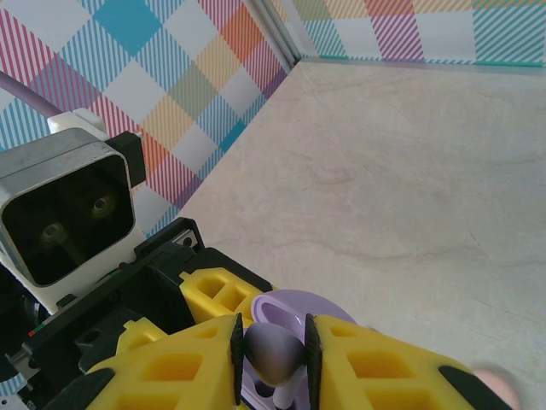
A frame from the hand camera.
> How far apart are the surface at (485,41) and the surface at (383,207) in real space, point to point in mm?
299 millimeters
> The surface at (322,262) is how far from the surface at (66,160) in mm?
410 millimeters
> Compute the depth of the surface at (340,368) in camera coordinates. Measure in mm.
62 millimeters
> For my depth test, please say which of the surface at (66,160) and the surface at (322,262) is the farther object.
the surface at (322,262)
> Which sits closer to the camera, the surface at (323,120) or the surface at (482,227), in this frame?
the surface at (482,227)
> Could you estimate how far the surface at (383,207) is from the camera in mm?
474 millimeters
